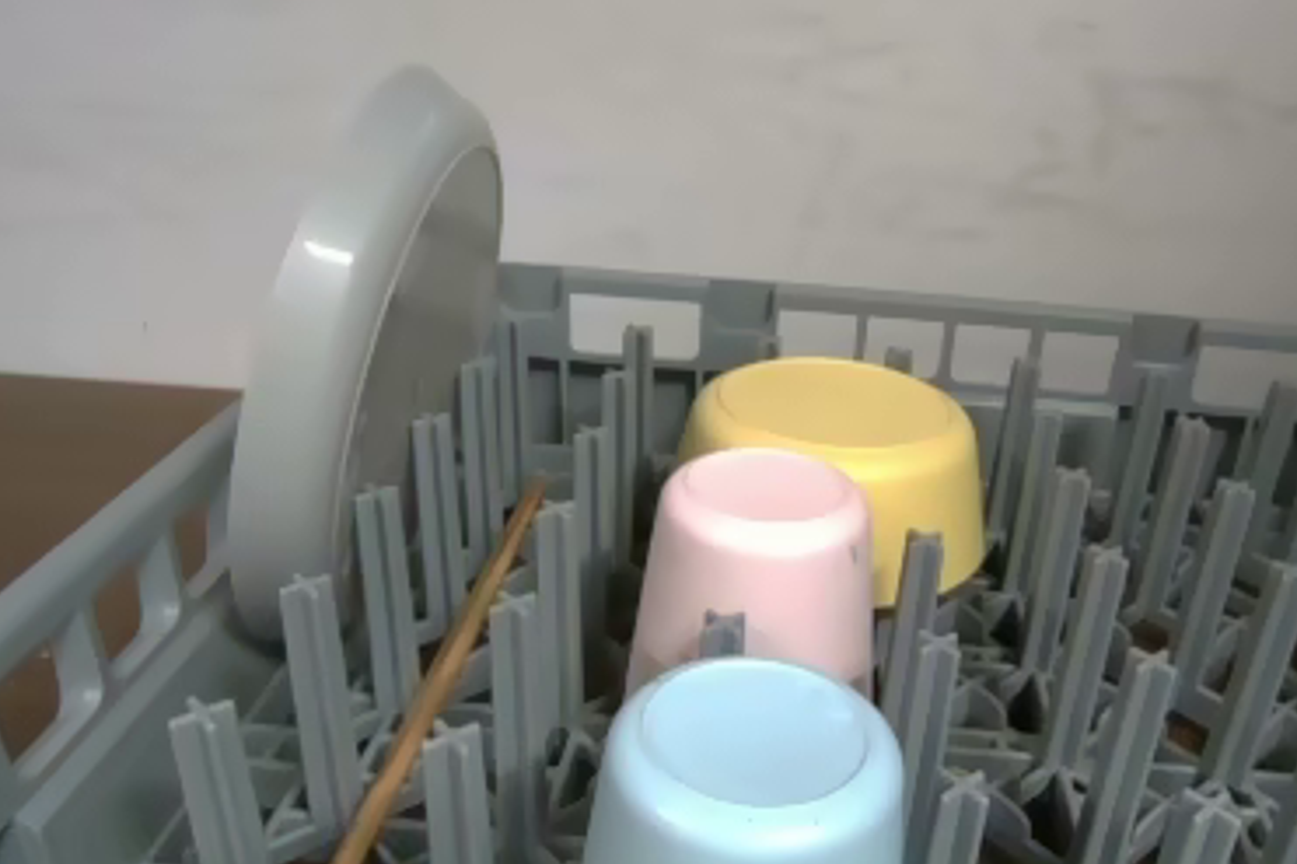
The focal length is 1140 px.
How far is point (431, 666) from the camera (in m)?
0.376
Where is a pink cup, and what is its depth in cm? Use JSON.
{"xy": [756, 554], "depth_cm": 28.9}
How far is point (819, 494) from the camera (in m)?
0.307
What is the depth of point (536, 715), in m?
0.300
